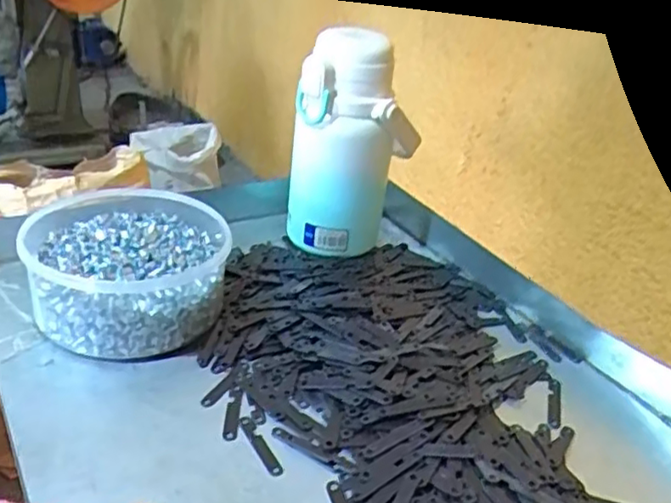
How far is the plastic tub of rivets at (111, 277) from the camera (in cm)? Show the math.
Opposite edges: (16, 250), (231, 250)
Physical size ~ 17.0 cm
Apparent size = 231 - 16 = 215 px
Focal length ~ 660 px
Depth = focal length * physical size / apparent size = 660 * 17.0 / 215 = 52.2 cm
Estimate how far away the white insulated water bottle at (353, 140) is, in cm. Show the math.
Opposite edges: (362, 27), (344, 256)
Physical size ~ 21.3 cm
Apparent size = sqrt((362 - 344)**2 + (256 - 27)**2) = 230 px
Depth = focal length * physical size / apparent size = 660 * 21.3 / 230 = 61.1 cm
